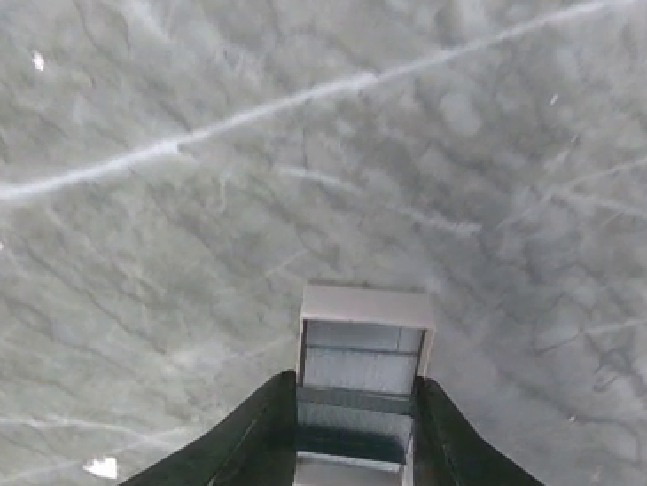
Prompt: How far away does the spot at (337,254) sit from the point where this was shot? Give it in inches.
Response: 6.3 inches.

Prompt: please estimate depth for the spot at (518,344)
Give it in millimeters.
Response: 168 millimeters.

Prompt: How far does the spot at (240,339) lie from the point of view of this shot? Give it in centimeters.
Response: 17.0 centimeters.

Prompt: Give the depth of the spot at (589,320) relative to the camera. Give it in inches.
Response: 6.5 inches.

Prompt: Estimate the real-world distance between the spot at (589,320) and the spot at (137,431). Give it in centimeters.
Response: 12.0 centimeters.

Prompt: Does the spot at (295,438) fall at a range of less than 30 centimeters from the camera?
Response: Yes.

